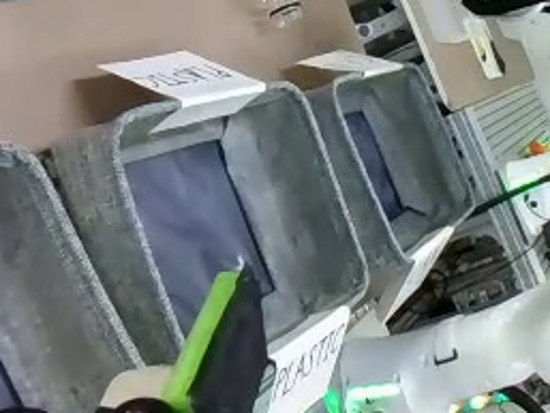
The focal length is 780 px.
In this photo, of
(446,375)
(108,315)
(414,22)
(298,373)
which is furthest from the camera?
(414,22)

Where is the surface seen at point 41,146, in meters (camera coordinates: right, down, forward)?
(-0.179, -0.042, 0.576)

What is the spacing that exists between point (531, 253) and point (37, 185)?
5.256 ft

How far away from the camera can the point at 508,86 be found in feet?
7.215

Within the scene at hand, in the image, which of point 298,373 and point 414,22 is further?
point 414,22

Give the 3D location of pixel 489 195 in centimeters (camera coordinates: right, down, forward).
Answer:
(52.5, -2.2, 186.4)

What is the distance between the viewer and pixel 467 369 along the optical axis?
0.929 metres

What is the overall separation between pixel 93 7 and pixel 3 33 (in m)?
0.112

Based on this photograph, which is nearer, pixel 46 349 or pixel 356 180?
pixel 46 349

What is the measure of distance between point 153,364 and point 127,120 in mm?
167

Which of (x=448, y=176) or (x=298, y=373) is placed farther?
(x=448, y=176)

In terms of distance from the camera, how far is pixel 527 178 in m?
1.912

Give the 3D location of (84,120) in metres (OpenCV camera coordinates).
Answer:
(-0.156, -0.066, 0.619)

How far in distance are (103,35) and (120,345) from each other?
31.3 centimetres

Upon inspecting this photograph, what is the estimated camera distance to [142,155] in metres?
0.666

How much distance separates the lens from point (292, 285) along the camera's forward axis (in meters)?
0.752

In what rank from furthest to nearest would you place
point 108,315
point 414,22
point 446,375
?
point 414,22 → point 446,375 → point 108,315

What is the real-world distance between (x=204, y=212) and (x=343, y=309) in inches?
6.10

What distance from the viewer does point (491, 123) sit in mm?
1979

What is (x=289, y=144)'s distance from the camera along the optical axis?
743mm

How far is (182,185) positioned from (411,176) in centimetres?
39.8

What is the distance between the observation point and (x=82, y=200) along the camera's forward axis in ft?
1.733

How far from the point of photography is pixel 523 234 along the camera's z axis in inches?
72.69
